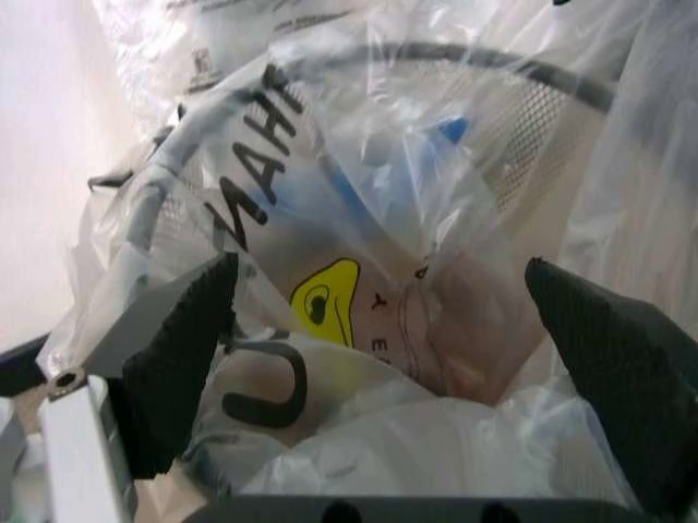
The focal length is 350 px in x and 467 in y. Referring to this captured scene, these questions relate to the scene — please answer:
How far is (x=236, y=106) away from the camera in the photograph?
0.214 metres

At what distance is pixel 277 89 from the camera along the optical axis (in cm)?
22.4

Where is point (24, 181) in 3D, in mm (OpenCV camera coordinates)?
(-332, -69, 367)

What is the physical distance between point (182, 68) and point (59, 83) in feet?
0.448

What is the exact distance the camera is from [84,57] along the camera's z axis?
34.3 centimetres

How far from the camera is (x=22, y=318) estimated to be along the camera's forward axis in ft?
1.399

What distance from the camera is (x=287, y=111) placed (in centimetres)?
22.3

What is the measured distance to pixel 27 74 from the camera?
332 mm

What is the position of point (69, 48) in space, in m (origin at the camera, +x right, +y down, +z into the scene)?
(-0.263, -0.158, 0.336)

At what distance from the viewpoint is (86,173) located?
387 millimetres

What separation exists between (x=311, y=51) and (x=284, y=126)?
0.043m

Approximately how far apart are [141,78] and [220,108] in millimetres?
158

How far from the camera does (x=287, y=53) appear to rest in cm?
22.6

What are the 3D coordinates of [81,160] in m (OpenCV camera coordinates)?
(-0.284, -0.088, 0.380)

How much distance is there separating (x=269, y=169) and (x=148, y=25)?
7.23 inches

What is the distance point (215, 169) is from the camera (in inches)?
7.94
